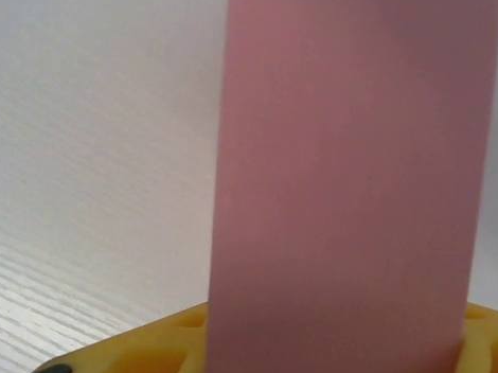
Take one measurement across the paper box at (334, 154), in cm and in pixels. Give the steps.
Physical size: about 4.1 cm
Endpoints: (218, 146), (484, 166)
Size in pixels = sqrt((484 - 218)^2 + (166 - 146)^2) = 267 px
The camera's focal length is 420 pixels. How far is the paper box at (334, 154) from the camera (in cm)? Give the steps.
Distance = focal length * physical size / size in pixels = 420 * 4.1 / 267 = 6.4 cm
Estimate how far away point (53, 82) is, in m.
0.159
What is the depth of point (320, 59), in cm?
6.0
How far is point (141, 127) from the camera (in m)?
0.169
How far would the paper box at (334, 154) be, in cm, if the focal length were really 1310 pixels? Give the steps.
Distance = focal length * physical size / size in pixels = 1310 * 4.1 / 267 = 20.1 cm
